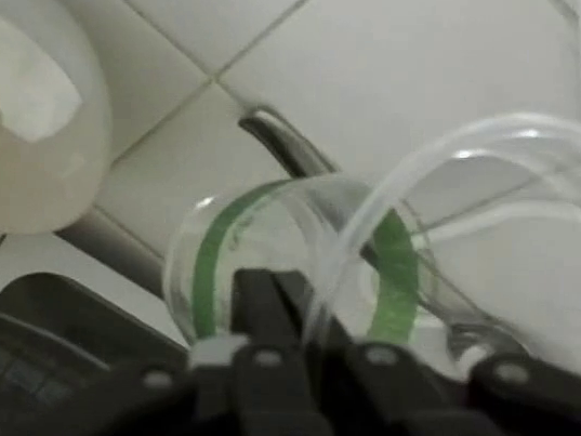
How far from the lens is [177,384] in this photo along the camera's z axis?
0.385 ft

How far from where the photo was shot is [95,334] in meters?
0.38

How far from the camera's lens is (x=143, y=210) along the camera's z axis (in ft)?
1.28

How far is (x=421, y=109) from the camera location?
0.32 meters

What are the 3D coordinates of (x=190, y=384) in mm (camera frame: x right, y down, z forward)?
(-15, 26, 121)

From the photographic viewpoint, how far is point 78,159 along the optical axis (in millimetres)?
321

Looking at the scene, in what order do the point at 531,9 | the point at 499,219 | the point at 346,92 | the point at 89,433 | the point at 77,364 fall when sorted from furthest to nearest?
the point at 77,364, the point at 499,219, the point at 346,92, the point at 531,9, the point at 89,433

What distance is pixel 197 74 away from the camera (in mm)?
328

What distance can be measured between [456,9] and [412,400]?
0.20 m

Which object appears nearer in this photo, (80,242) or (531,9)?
(531,9)

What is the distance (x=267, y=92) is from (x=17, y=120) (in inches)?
4.42

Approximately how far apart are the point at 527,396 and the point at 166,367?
53 millimetres

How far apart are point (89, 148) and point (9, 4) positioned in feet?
0.21

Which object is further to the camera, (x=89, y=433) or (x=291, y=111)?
(x=291, y=111)

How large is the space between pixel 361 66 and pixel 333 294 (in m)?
0.17

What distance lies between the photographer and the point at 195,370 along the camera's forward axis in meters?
0.13

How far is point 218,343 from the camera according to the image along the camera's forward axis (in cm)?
14.2

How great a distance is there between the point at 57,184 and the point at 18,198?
22 millimetres

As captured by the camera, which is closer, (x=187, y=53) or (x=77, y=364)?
(x=187, y=53)

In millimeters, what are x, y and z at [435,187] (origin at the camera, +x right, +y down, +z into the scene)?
(57, -12, 342)

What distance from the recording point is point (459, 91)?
12.19 inches

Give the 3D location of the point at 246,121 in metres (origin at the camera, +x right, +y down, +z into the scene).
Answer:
(-0.019, -0.040, 0.331)

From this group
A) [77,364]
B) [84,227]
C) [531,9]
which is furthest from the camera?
[84,227]
